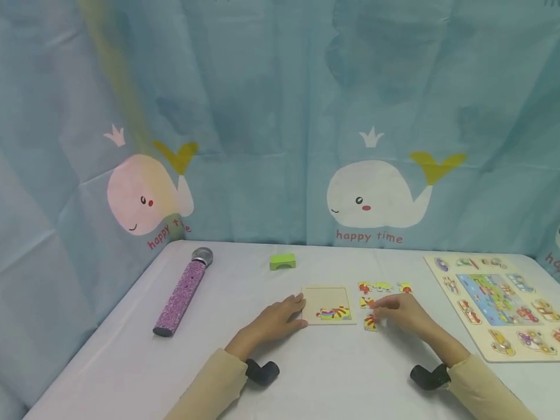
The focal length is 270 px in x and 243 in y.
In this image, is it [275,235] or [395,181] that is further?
[275,235]

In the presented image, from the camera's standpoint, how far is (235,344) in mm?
439

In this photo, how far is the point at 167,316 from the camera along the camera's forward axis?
53.3cm

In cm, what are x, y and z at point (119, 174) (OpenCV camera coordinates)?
(-33.9, -8.4, 61.9)

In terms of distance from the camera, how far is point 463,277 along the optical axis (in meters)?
0.616

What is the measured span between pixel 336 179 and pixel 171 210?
466 millimetres

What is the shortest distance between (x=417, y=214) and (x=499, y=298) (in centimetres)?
26.8

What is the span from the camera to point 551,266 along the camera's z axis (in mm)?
618

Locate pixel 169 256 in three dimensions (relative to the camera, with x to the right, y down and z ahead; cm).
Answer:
(-28.6, 13.4, 74.5)

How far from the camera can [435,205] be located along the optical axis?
24.94 inches

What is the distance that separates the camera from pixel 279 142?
0.607 meters

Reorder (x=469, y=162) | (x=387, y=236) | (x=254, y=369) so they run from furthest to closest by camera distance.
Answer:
(x=387, y=236), (x=469, y=162), (x=254, y=369)

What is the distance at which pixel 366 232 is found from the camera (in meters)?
0.716

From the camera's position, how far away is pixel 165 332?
1.706ft

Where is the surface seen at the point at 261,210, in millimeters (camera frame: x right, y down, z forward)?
(-45, 3, 708)

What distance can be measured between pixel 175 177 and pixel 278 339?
46.6cm

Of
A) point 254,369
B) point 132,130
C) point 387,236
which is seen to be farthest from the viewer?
point 387,236

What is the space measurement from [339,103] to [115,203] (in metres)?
0.526

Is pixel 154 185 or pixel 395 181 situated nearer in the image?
pixel 395 181

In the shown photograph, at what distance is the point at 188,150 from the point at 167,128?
0.205 feet

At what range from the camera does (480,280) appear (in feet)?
1.986

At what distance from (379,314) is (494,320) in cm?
24.7
